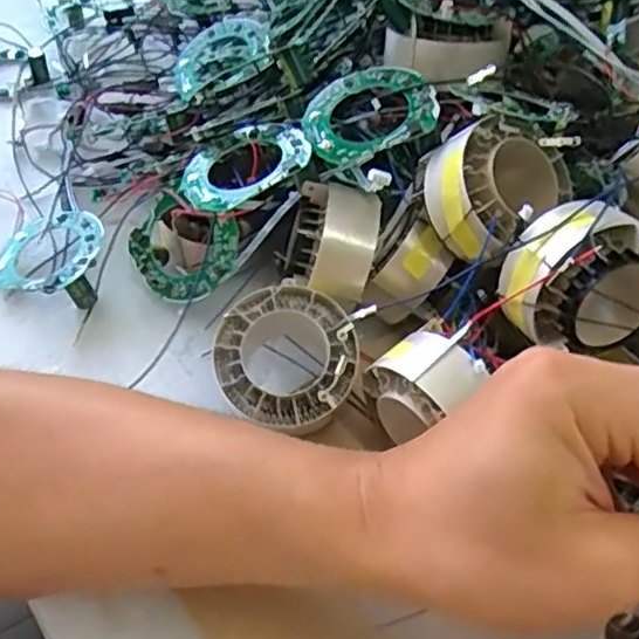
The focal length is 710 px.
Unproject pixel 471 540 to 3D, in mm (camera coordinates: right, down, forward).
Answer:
(43, 62, 203)

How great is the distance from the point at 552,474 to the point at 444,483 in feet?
0.100

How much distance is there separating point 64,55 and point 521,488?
47.8cm

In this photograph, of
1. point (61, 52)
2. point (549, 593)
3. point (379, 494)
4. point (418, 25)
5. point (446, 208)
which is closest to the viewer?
point (549, 593)

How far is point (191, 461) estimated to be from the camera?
0.795ft

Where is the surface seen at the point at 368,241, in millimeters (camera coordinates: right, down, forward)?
(23, -37, 337)

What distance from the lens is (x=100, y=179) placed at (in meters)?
0.440

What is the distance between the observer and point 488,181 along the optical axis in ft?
1.044

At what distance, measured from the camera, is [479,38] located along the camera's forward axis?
14.96 inches

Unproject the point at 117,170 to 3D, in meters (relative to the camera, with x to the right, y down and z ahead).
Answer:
(-0.127, -0.094, 0.438)

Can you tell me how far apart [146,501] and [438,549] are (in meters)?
0.098

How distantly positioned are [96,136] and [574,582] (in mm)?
369

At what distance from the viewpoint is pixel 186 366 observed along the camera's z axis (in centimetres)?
36.4

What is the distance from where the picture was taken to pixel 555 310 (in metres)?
0.302

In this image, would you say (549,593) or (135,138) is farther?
(135,138)

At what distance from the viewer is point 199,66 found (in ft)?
1.515

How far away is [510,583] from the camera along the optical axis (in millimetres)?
200

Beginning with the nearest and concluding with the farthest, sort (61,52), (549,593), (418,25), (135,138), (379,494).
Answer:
(549,593) < (379,494) < (418,25) < (135,138) < (61,52)

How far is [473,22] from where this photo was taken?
36.2cm

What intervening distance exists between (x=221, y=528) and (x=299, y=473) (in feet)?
0.100

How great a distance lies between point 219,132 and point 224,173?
2.4 cm

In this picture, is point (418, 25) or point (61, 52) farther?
point (61, 52)

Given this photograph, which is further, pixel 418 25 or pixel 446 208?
pixel 418 25
